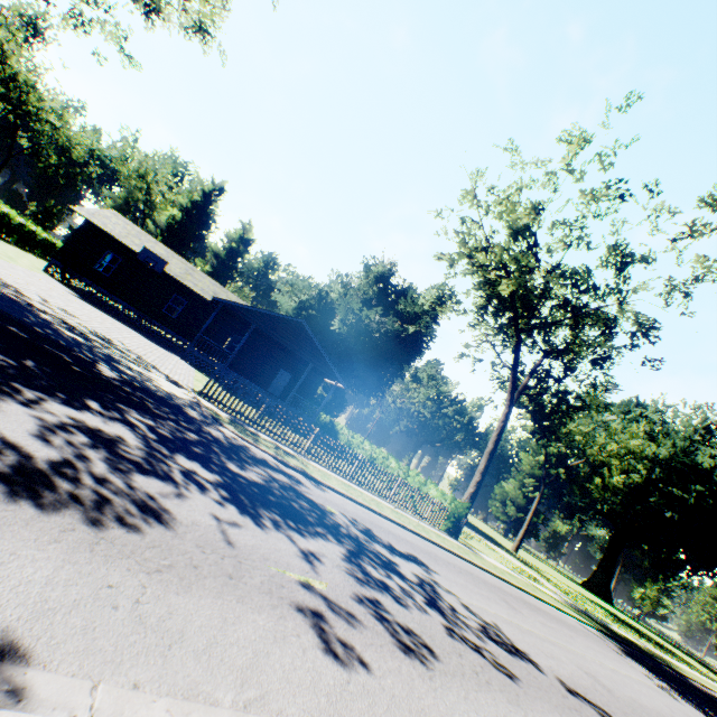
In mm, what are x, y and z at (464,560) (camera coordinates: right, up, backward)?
(4252, -8122, -14398)

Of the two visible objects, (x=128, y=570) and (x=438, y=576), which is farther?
(x=438, y=576)

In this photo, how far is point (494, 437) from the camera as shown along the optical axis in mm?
22312

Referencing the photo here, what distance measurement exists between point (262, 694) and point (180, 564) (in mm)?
1453

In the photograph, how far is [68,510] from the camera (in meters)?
3.37

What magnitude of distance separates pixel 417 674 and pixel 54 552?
4.09 meters

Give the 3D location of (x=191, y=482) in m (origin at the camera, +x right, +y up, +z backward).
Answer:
(-2.62, -1.94, -5.61)

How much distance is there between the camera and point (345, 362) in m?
43.9

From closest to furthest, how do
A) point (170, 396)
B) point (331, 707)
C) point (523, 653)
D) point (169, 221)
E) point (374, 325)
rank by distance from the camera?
1. point (331, 707)
2. point (523, 653)
3. point (170, 396)
4. point (374, 325)
5. point (169, 221)

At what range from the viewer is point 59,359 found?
24.9 ft

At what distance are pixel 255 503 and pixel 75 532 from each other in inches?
138

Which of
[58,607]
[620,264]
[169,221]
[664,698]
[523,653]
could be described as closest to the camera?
[58,607]

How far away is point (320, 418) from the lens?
37.4m

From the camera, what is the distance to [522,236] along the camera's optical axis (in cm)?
2147

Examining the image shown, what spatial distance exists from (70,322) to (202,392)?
4971 mm

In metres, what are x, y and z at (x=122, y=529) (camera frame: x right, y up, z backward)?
(-2.35, -1.70, -3.57)

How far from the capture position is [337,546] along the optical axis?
6.89 m

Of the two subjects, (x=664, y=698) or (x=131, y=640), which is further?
(x=664, y=698)

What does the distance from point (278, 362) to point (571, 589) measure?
39.4 metres

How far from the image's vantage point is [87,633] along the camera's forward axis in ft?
7.77

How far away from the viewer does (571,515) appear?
69562 millimetres

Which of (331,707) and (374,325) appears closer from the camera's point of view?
(331,707)

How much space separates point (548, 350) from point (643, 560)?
83493 millimetres
